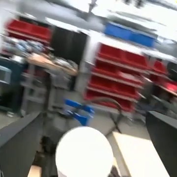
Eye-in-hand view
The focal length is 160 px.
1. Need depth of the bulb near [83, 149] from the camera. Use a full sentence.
Relative to the camera, the bulb near [83, 149] sits at a depth of 6.0 inches.
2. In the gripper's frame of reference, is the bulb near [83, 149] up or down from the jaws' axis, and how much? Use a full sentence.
In the gripper's frame, the bulb near [83, 149] sits relative to its pointing line, up or down, at 2.1 inches down.
